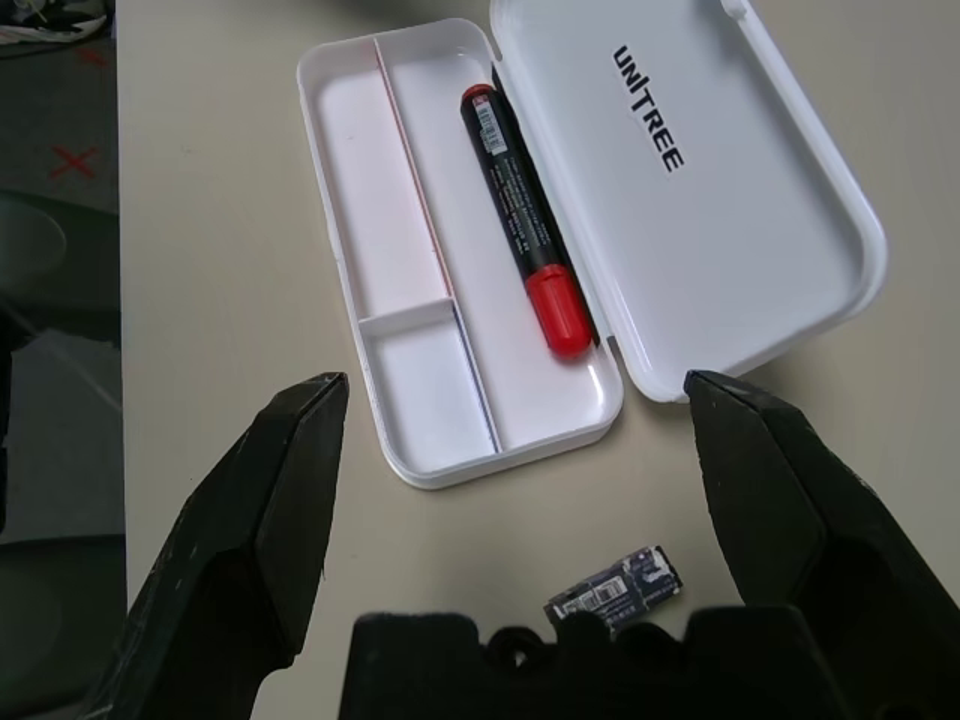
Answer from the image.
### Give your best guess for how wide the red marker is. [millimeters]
17 millimeters

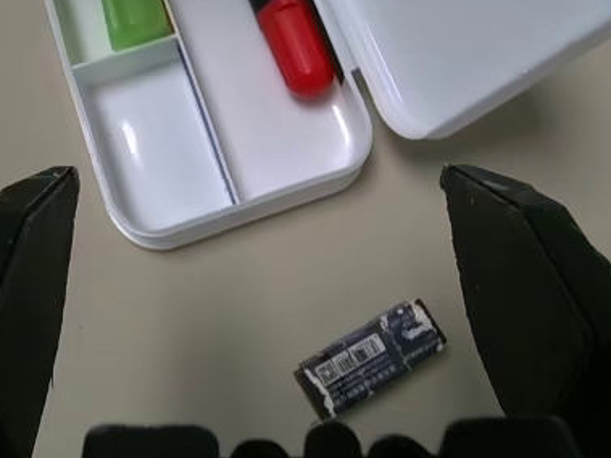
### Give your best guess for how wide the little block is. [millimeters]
17 millimeters

